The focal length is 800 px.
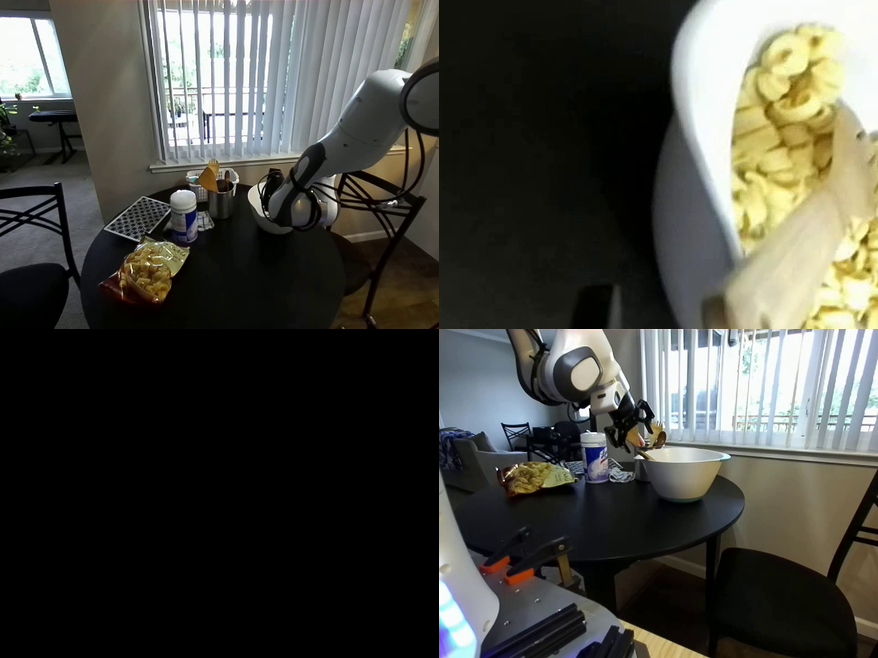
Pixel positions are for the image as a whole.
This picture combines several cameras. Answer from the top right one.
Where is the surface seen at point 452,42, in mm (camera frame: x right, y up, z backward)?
(-87, 51, -352)

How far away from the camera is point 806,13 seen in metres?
0.388

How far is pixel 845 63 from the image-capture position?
0.425 meters

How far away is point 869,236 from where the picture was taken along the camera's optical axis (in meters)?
0.418

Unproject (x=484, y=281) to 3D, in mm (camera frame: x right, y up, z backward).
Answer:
(-76, -52, -352)

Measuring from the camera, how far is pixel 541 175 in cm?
37.0

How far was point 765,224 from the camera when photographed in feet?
1.302

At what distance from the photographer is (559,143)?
37.6 cm

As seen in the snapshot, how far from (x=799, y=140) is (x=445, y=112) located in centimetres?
16.9

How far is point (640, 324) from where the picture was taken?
0.394 m

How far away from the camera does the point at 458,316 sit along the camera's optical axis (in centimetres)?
34.5

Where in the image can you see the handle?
(768, 302)
